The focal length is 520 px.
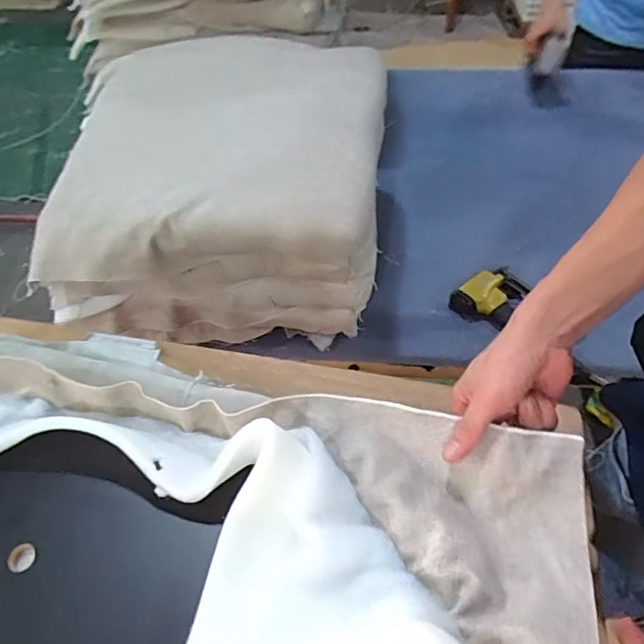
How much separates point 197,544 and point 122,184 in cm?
54.1

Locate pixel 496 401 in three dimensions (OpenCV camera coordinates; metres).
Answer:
(0.134, 0.061, 0.407)

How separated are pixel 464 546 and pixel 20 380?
1.326ft

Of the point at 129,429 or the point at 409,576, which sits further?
the point at 129,429

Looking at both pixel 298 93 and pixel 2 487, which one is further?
pixel 298 93

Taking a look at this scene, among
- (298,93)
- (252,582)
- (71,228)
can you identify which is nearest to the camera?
(252,582)

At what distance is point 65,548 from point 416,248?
0.927 m

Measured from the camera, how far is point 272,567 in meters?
0.359

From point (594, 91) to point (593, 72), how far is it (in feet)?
0.200

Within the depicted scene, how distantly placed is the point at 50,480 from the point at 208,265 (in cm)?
38.3

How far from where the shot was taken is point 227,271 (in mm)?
762

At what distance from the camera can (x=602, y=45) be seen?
1.418m

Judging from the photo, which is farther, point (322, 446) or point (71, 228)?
point (71, 228)

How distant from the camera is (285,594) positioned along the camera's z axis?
349 millimetres

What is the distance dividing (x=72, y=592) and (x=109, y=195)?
53.9 centimetres

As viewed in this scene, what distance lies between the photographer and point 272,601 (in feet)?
1.136

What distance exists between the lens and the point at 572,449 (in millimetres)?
421

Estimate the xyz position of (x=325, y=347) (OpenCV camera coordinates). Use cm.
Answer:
(0.6, 4.6, 94.1)

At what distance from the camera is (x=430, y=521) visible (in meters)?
0.387

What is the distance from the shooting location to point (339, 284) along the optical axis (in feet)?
2.630

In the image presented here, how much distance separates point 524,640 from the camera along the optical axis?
0.330m

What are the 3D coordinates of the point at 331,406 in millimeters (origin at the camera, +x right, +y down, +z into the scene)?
(8, 71, 444)

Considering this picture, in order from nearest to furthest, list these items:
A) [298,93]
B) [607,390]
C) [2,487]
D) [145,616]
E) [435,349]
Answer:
[145,616]
[2,487]
[607,390]
[298,93]
[435,349]
